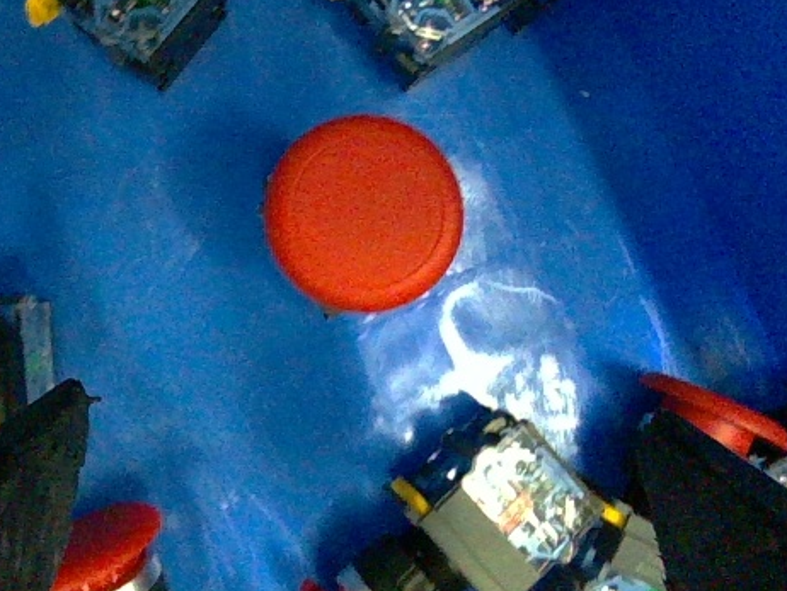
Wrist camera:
The real-world width of the red cap at (361, 196) is close to 3.6 cm.
